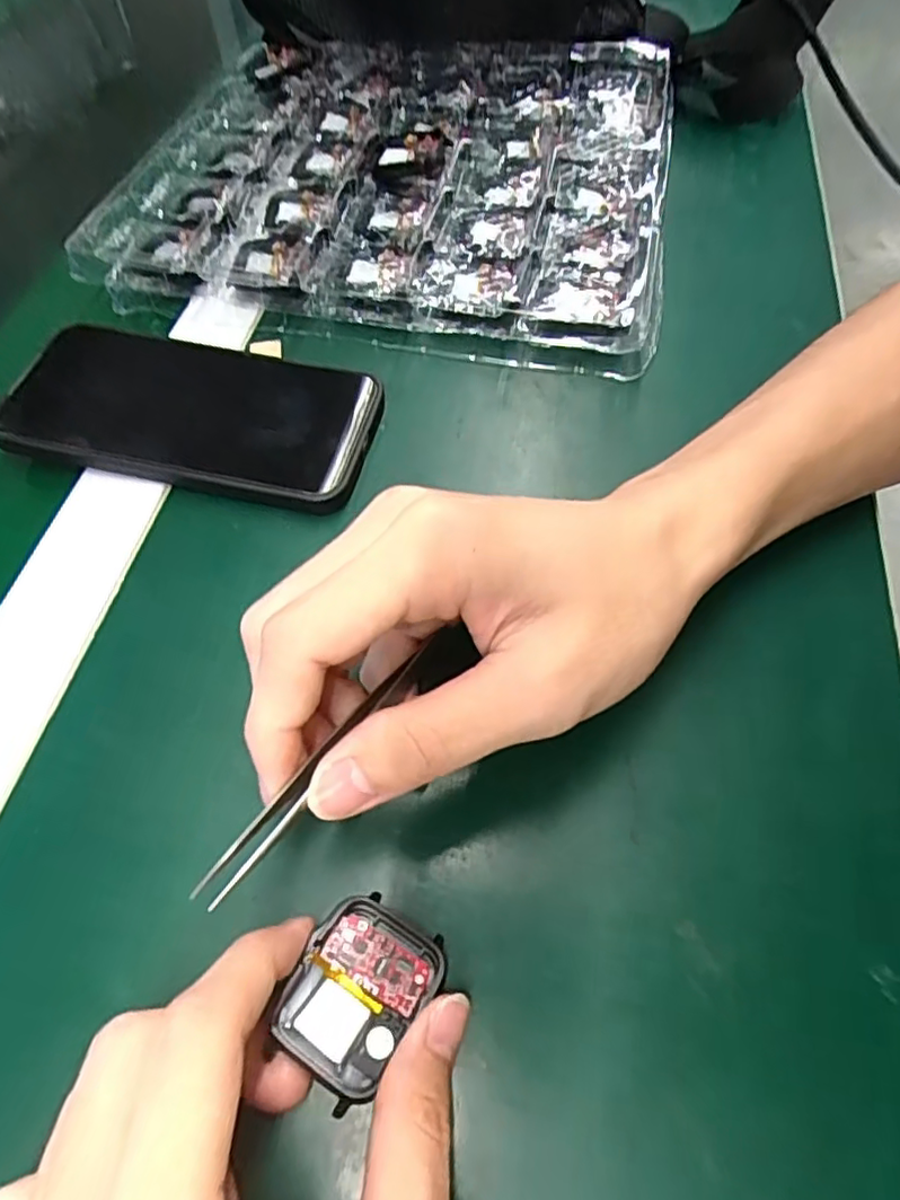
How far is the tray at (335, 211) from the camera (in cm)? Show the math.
Edge pixels: (67, 241), (660, 324)
Actual size ≈ 35.0 cm
Size in pixels = √((660 - 67)² + (324 - 241)²) = 599 px
Focal length ≈ 680 px
Depth = focal length · actual size / size in pixels = 680 · 35.0 / 599 = 39.7 cm
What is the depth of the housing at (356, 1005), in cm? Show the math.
Edge pixels: (441, 946), (335, 1117)
Actual size ≈ 5.6 cm
Size in pixels = √((441 - 335)² + (1117 - 946)²) = 201 px
Depth = focal length · actual size / size in pixels = 680 · 5.6 / 201 = 18.9 cm
